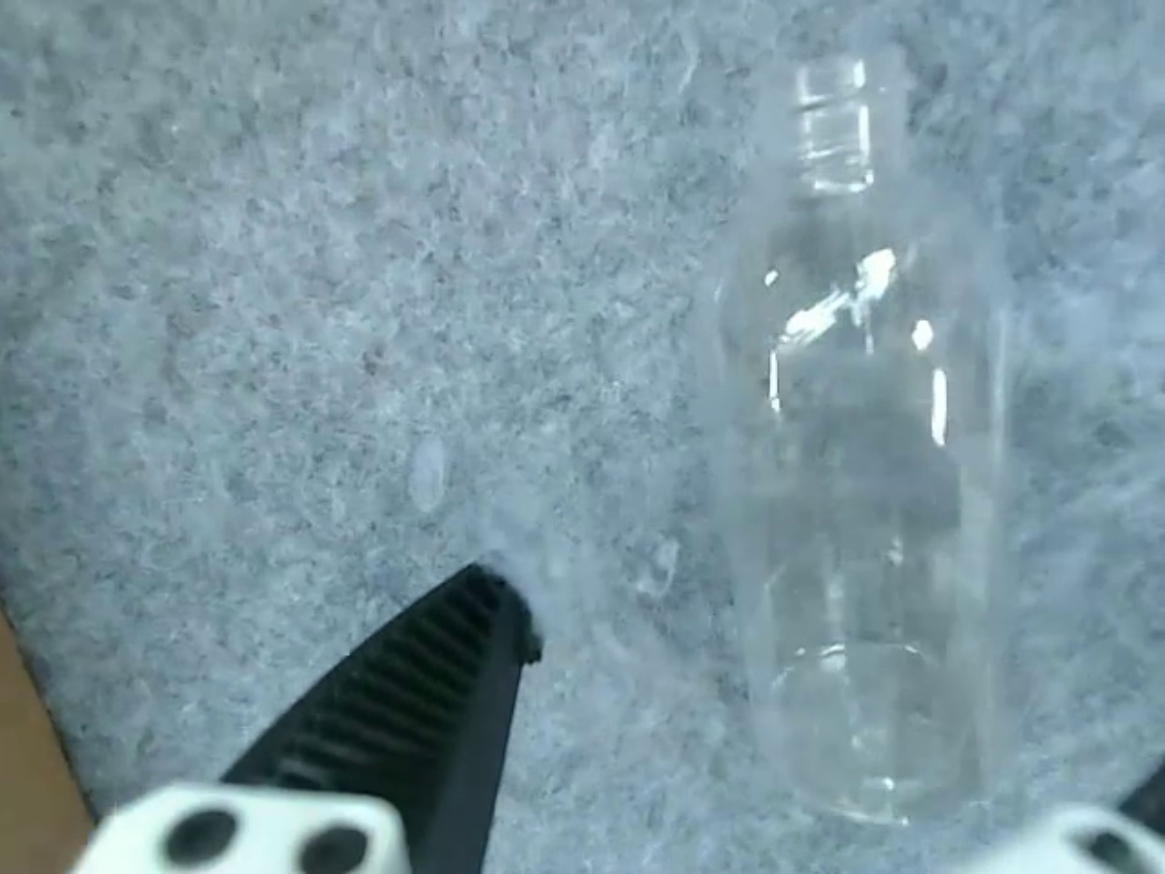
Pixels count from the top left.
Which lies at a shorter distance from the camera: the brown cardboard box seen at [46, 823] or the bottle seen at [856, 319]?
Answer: It looks like the bottle is nearer.
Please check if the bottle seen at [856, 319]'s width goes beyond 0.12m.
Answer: no
